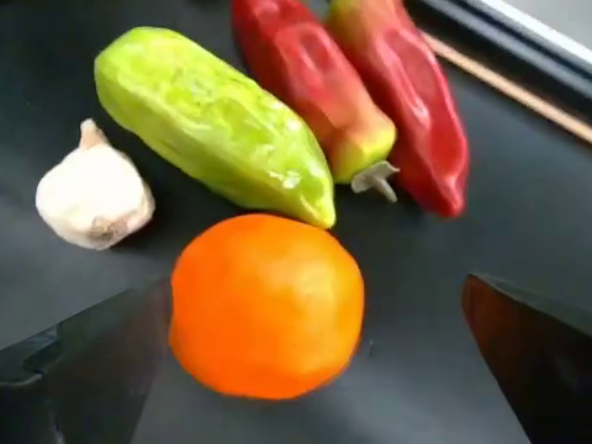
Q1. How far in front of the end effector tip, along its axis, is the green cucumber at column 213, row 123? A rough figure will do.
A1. 7 cm.

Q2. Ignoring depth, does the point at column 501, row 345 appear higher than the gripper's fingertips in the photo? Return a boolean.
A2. False.

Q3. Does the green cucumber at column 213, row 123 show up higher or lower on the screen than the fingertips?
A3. Higher.

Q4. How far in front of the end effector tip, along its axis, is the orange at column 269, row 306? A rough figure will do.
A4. 2 cm.

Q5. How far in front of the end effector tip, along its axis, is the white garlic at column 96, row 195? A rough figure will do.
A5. 6 cm.

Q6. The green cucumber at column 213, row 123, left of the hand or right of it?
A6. Left.

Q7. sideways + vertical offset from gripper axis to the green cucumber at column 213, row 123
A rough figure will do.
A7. Left by 4 cm and up by 4 cm.

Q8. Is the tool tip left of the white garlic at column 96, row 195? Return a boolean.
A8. False

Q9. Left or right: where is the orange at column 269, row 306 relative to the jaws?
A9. Left.

